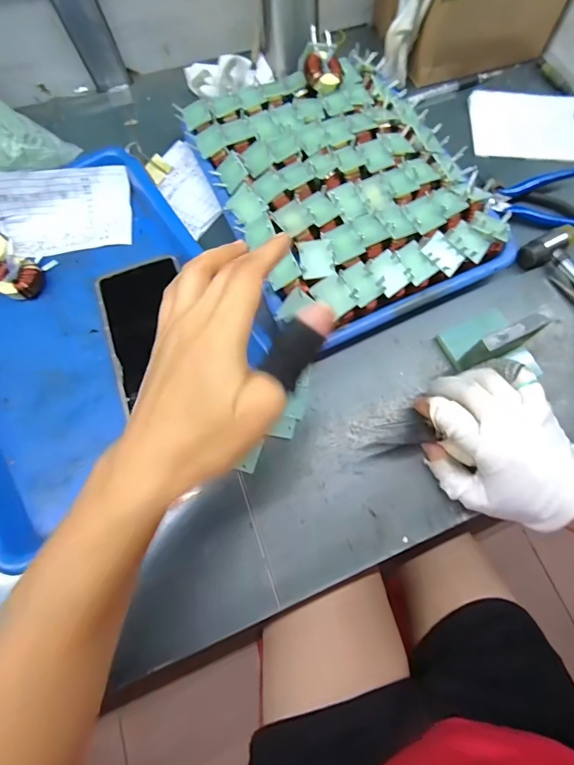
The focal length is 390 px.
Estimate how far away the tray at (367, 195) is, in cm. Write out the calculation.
Opposite edges: (315, 44), (438, 301)
Real size: about 29.6 cm
Size in the image = sqrt((438 - 315)^2 + (301 - 44)^2) = 285 px
Distance from the camera = focal length * real size / size in the image = 390 * 29.6 / 285 = 40.5 cm
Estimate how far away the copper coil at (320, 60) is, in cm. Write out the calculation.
Opposite edges: (311, 25), (331, 92)
Real size: about 7.6 cm
Size in the image = sqrt((331 - 311)^2 + (92 - 25)^2) = 70 px
Distance from the camera = focal length * real size / size in the image = 390 * 7.6 / 70 = 42.3 cm
